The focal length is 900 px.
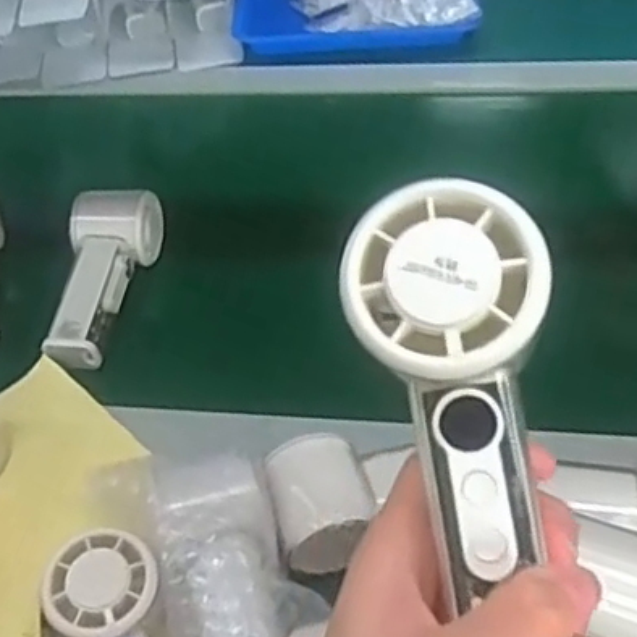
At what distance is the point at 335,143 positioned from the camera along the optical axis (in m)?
1.156

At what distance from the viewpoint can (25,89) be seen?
3.002 feet

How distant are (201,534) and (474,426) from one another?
0.238 meters

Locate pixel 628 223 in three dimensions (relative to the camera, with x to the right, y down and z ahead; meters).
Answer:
(0.399, -0.123, 1.199)

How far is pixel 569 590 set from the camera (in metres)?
0.236

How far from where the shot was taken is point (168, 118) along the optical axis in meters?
1.035

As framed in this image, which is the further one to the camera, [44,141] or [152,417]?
[44,141]

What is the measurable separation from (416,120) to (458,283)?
0.954 meters

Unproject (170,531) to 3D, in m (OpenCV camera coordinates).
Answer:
(-0.075, 0.107, 0.455)

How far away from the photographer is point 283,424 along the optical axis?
0.532m

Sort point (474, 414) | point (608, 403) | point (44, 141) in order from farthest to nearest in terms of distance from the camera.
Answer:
1. point (608, 403)
2. point (44, 141)
3. point (474, 414)

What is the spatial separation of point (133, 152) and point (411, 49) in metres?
0.357

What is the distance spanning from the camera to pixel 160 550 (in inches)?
17.77

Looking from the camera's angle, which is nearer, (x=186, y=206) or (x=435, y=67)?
(x=435, y=67)

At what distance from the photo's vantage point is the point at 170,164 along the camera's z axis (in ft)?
3.546

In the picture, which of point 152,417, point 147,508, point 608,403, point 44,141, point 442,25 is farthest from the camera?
point 608,403

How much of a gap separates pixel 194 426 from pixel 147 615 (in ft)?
0.441

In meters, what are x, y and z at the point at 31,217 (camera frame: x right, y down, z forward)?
(-0.359, -0.126, 1.105)

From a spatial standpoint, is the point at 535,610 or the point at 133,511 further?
the point at 133,511

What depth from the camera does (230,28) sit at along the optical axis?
925 millimetres

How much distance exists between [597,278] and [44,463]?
34.44 inches

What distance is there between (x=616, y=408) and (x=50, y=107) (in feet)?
2.659

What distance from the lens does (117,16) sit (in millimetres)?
936
